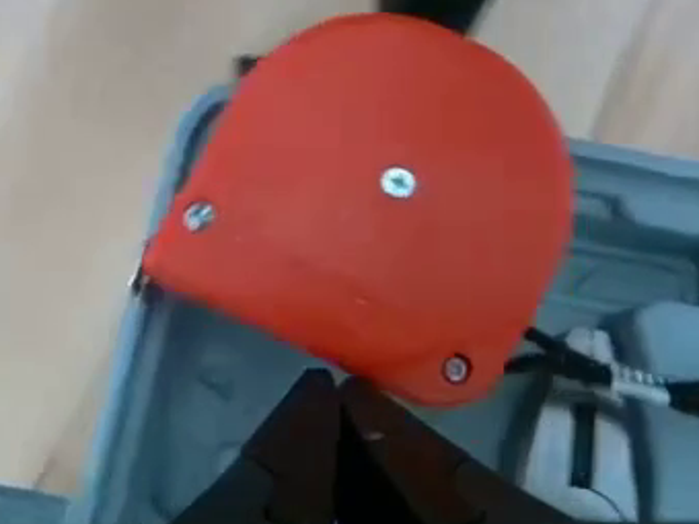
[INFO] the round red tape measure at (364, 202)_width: 5.9 centimetres.
